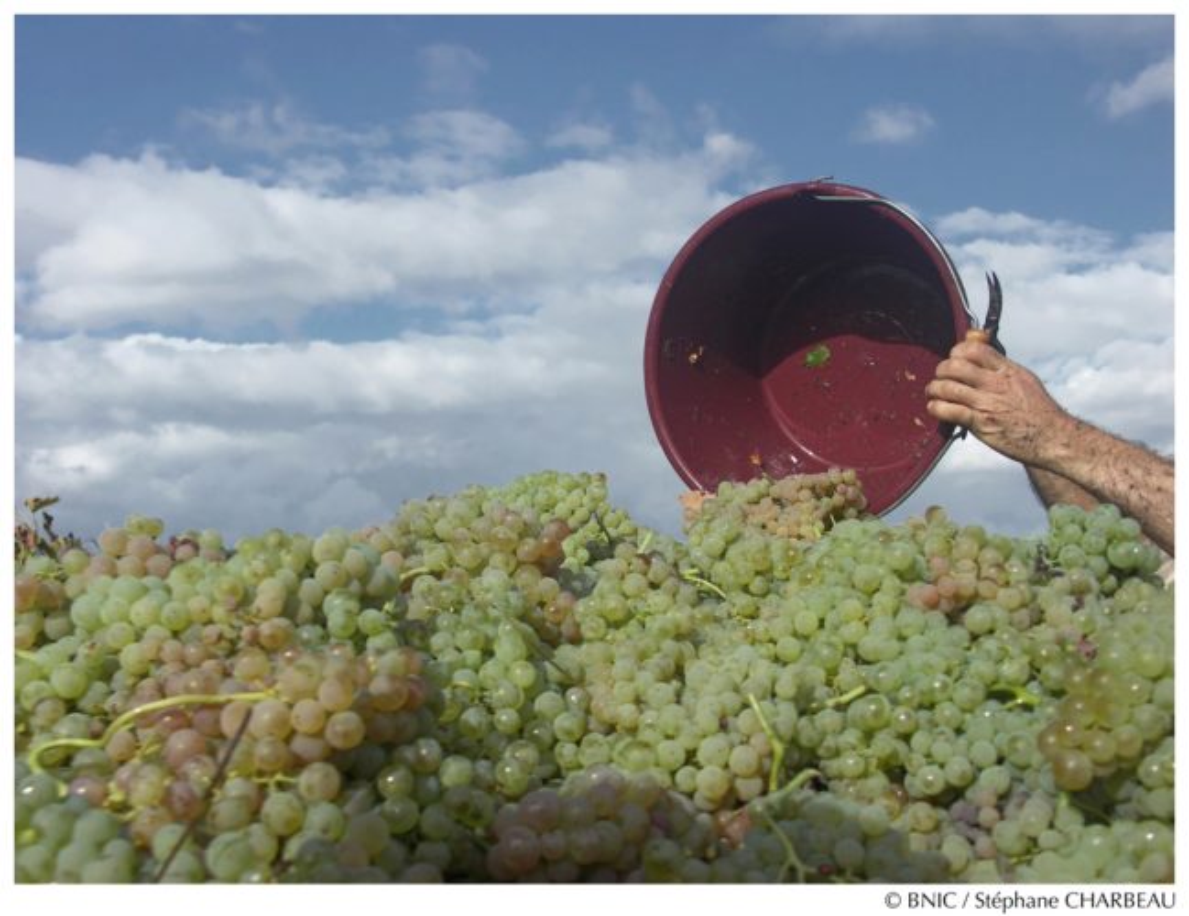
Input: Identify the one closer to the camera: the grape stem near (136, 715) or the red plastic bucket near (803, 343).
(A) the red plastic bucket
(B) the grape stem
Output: B
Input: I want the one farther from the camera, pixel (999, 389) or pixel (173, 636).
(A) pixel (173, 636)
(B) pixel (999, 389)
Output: B
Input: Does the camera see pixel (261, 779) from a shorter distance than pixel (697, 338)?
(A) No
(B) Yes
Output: B
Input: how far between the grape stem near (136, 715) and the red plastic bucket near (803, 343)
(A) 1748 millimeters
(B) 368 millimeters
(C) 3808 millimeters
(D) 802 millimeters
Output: D
